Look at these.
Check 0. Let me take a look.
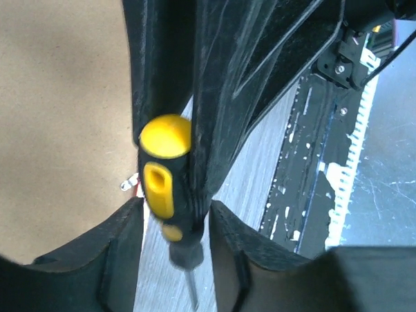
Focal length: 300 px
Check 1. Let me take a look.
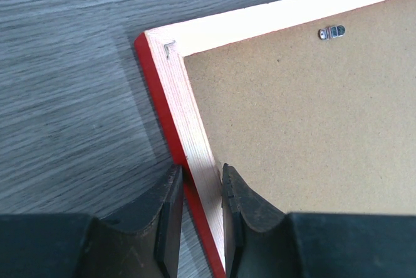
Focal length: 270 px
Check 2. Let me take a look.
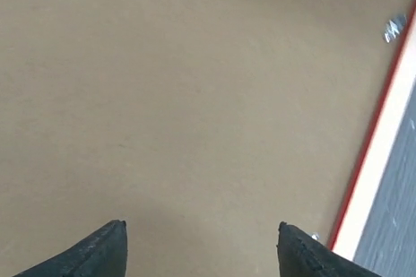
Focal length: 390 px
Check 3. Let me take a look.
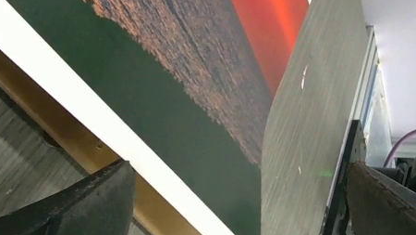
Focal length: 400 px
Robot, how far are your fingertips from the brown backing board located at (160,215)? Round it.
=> 7 centimeters
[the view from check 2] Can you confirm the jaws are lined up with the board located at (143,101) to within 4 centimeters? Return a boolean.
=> False
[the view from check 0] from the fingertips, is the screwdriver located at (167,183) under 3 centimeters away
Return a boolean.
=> False
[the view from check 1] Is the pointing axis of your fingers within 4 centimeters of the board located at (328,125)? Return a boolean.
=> False
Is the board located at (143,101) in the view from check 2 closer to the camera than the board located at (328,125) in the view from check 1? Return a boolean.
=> False
